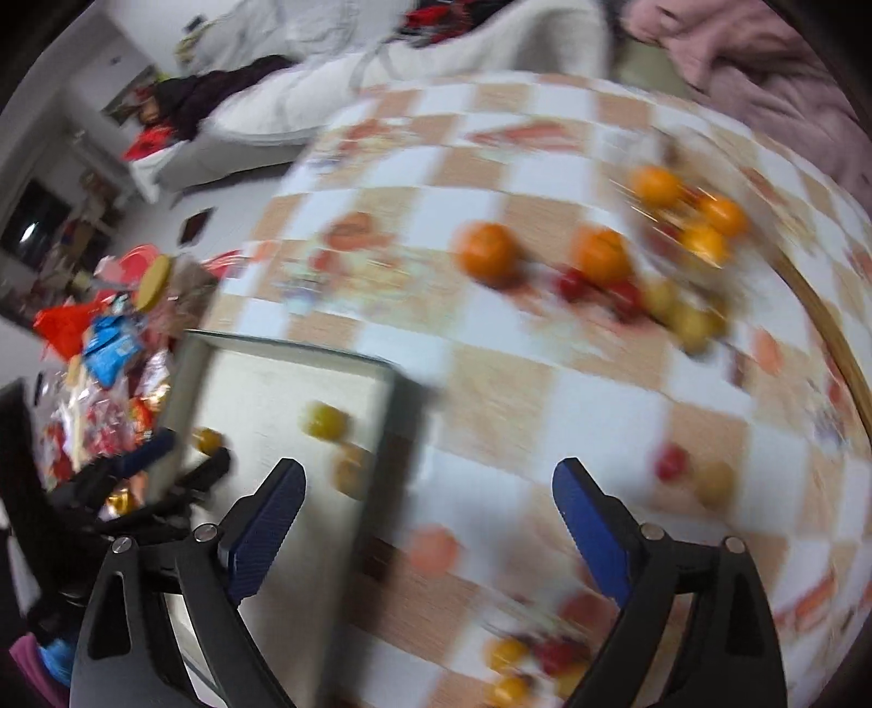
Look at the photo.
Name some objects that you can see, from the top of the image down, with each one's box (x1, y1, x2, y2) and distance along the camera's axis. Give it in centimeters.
- red cherry tomato: [556, 267, 590, 303]; 17.4 cm
- red cherry tomato: [609, 281, 643, 322]; 15.7 cm
- yellow cherry tomato: [303, 402, 348, 442]; 18.6 cm
- red cherry tomato: [655, 443, 689, 483]; 12.9 cm

